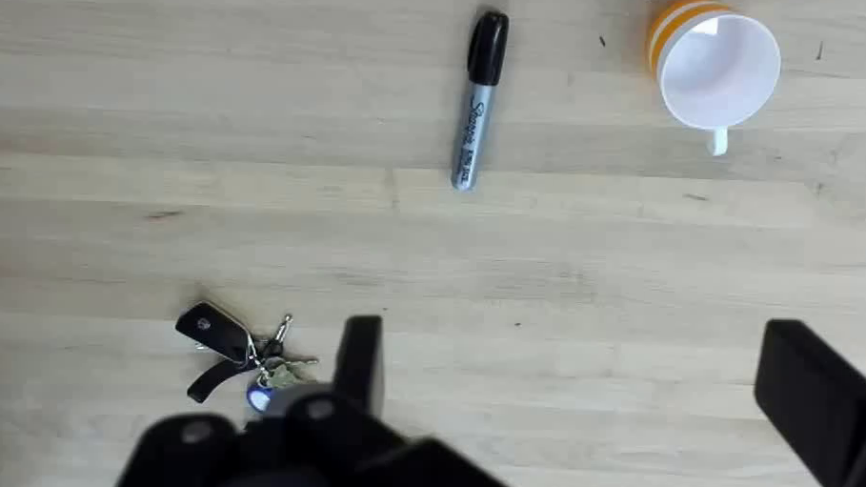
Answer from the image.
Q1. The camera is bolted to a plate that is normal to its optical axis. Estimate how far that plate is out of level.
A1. Roughly 29°

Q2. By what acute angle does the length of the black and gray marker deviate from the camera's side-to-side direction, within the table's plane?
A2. Roughly 83°

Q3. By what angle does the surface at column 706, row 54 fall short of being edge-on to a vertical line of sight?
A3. Roughly 82°

